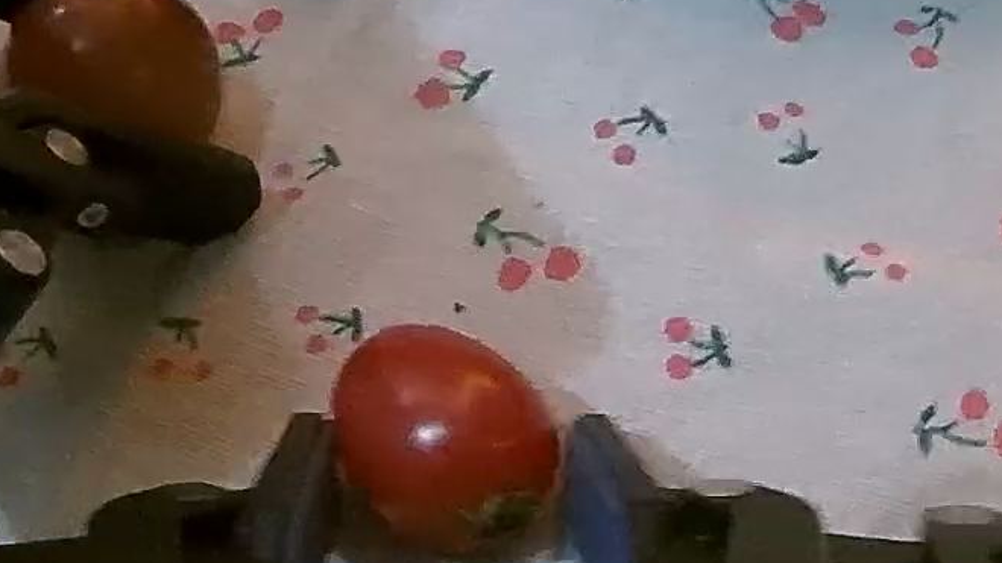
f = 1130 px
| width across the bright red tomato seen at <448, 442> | 0.031 m |
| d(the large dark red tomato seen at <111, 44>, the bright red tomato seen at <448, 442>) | 0.089 m |
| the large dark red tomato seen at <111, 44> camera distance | 0.177 m |
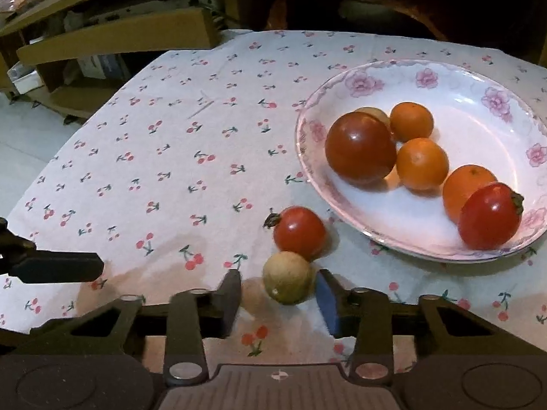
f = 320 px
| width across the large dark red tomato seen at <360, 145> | 0.042 m |
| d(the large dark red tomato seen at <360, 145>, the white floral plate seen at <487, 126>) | 0.122 m |
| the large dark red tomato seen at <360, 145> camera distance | 0.168 m |
